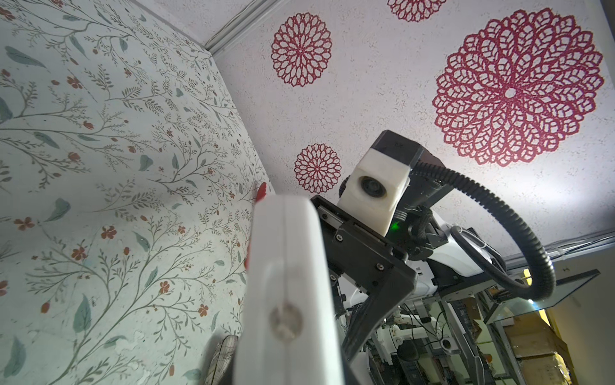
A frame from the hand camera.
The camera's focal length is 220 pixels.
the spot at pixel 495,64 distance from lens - 59.2 centimetres
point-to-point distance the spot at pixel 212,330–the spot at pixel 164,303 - 27.2 centimetres
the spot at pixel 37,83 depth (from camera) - 25.4 centimetres
